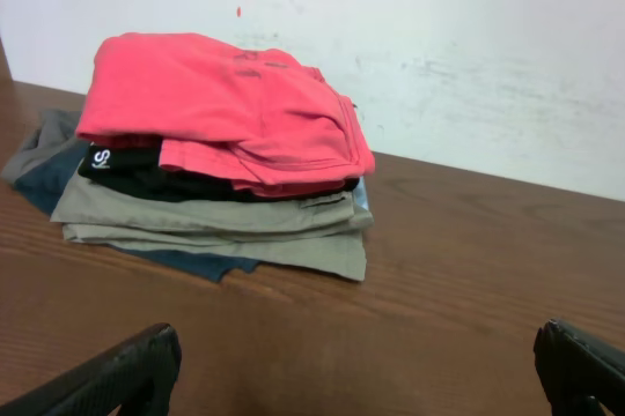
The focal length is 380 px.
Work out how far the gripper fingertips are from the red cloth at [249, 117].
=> 0.249 m
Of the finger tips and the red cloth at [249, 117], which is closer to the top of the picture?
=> the red cloth at [249, 117]
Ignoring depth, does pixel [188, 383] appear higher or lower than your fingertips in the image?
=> lower
